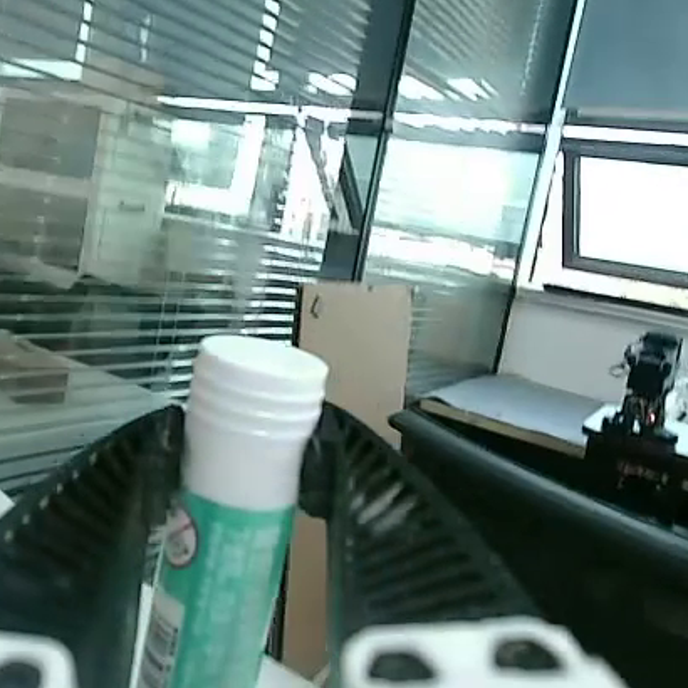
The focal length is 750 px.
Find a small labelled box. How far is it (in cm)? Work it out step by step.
Position in the image: (22, 370)
Edge pixels: (9, 395), (32, 344)
Size in pixels = √((32 - 9)² + (395 - 344)²) = 56 px
Actual size ≈ 6.1 cm
Distance = focal length × actual size / size in pixels = 750 × 6.1 / 56 = 81.7 cm
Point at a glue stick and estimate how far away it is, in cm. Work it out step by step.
Position in the image: (257, 390)
Edge pixels: (170, 516), (287, 538)
Size in pixels = √((287 - 170)² + (538 - 516)²) = 119 px
Actual size ≈ 2.0 cm
Distance = focal length × actual size / size in pixels = 750 × 2.0 / 119 = 12.6 cm
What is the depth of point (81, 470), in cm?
10.8
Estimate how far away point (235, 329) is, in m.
1.10
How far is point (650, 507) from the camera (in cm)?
112.5
